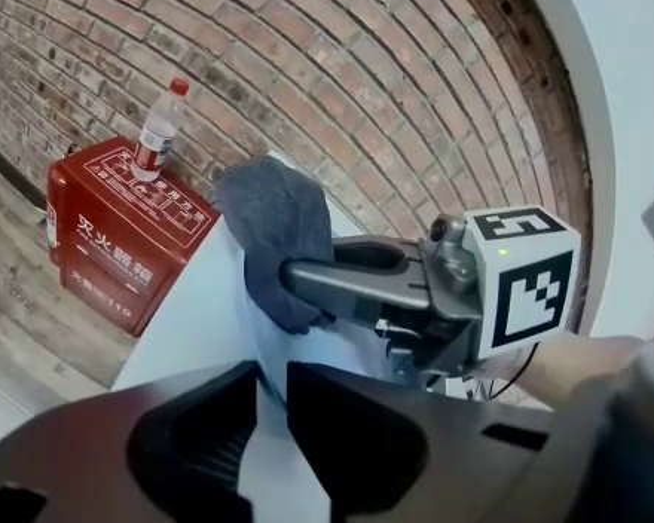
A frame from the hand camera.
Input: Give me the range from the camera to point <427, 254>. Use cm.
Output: 17.3
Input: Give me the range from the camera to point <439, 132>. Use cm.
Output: 45.1
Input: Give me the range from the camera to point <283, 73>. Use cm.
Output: 35.4
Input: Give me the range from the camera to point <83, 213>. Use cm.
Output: 28.2
